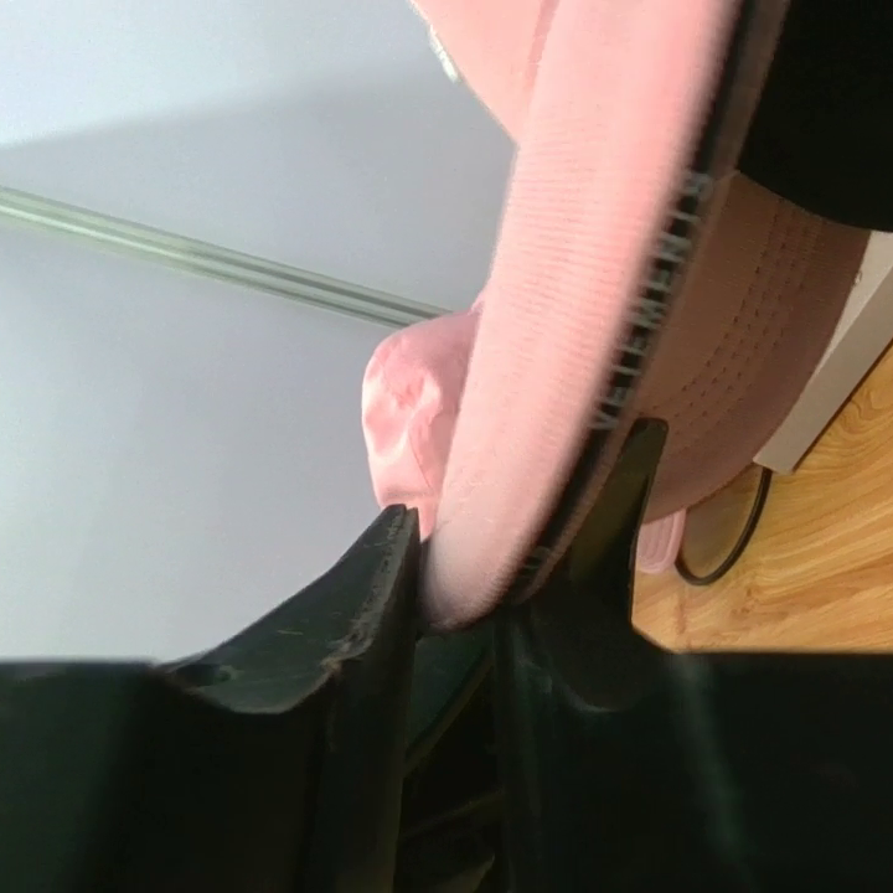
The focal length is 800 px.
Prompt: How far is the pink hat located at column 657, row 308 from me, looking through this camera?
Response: about 8.2 centimetres

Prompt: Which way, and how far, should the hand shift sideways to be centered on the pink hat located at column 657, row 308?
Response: right by 2.2 centimetres

